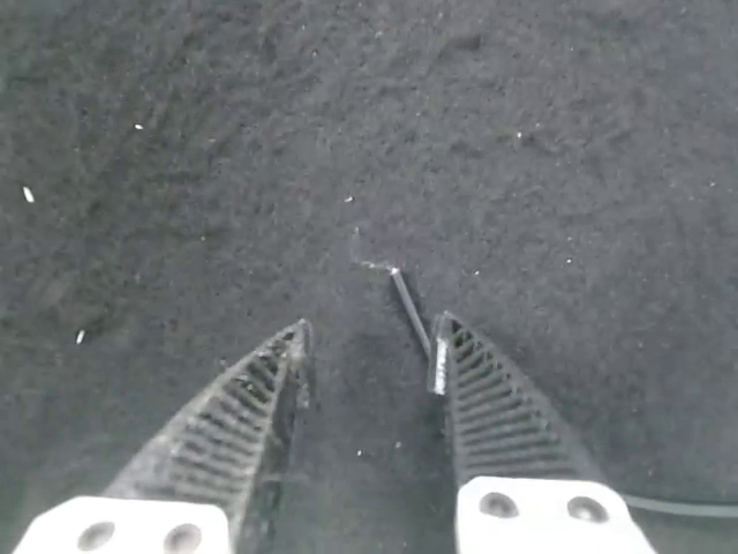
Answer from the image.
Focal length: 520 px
How far does the surface at (499, 130) lie from the point of view of this shot? Roughly is fine. -> 147mm
is the surface at (241, 125) behind the surface at (196, 532) depth-wise -> yep
Please determine how far apart the surface at (196, 532) and the surface at (87, 324) are. Roughly is fine. -> 85mm
